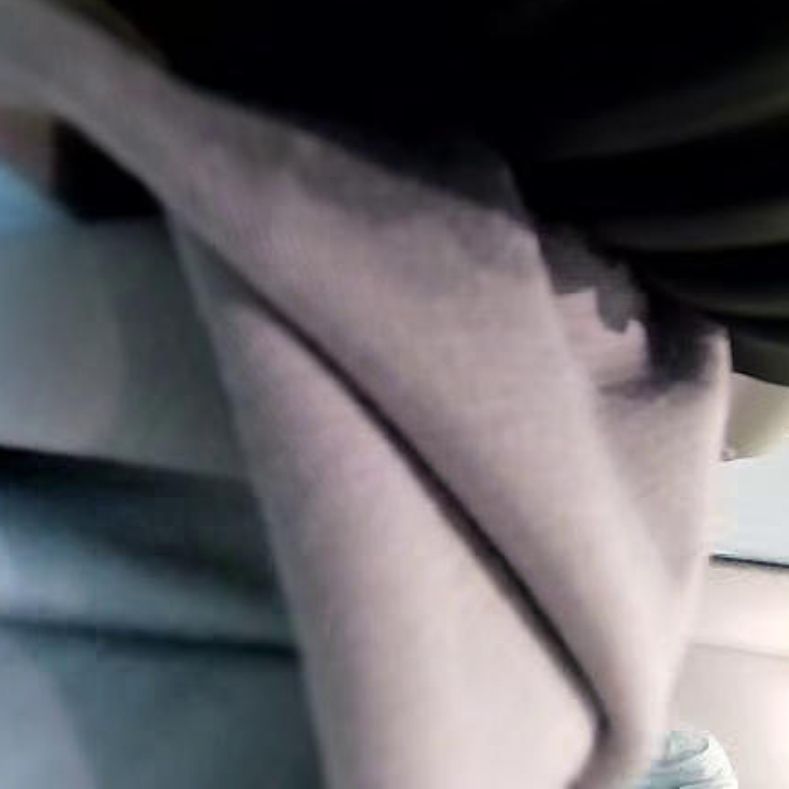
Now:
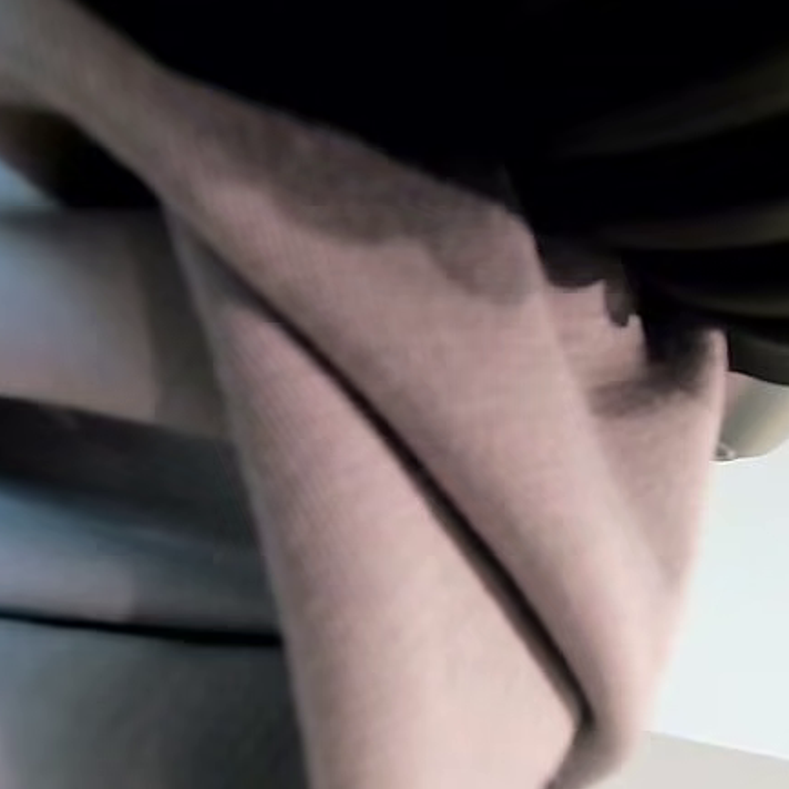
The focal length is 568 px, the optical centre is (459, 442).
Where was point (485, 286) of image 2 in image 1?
moved
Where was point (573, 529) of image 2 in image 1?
moved
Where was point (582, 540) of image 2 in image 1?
moved
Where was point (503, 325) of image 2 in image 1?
moved
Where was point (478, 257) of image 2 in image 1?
moved
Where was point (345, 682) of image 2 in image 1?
moved
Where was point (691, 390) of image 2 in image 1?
moved
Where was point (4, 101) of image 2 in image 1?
on the gripper
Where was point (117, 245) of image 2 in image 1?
moved
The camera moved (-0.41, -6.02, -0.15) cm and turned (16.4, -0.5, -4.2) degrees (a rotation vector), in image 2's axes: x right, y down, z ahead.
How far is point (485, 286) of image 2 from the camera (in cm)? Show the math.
Same point in image 1: it moved, so can't triangulate
Depth ≈ 6.3 cm
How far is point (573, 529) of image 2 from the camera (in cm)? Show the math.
Same point in image 1: it moved, so can't triangulate
Depth ≈ 7.0 cm
